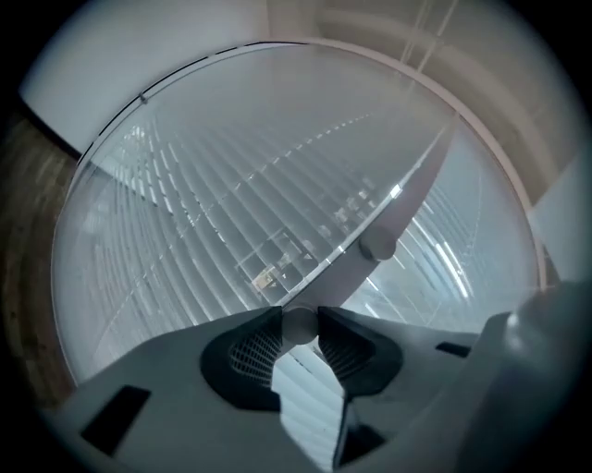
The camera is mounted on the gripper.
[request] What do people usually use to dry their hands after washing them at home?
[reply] A towel
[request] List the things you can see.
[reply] I can see my gripper, a large round shiny surface, a diagonal bar with round knob-like parts, pale walls and some brown flooring.
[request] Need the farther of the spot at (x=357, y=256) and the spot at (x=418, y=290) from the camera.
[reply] the spot at (x=418, y=290)
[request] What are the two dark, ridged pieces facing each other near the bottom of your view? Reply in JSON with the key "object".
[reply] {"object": "gripper finger pads"}
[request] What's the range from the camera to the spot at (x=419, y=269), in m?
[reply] 0.162 m
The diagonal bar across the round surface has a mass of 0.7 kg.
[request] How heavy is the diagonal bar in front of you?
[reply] The diagonal bar has a mass of 0.7 kg.
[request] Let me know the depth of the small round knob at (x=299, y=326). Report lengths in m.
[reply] 0.095 m
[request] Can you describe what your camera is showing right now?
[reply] My gripper is in front of a large, round, shiny surface with striped reflections and a pale bar running diagonally across it, with pale walls and a strip of brown floor around it.
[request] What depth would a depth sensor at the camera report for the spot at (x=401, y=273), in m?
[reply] 0.160 m
